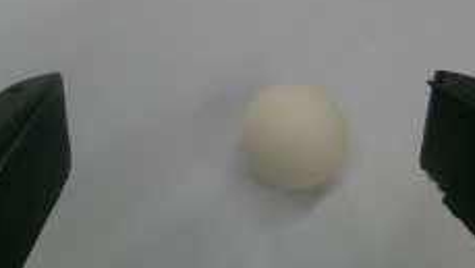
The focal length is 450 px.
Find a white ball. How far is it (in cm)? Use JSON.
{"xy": [293, 129], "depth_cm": 15.7}
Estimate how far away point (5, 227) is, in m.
0.07
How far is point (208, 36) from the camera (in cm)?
21.9
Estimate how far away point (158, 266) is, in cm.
16.1
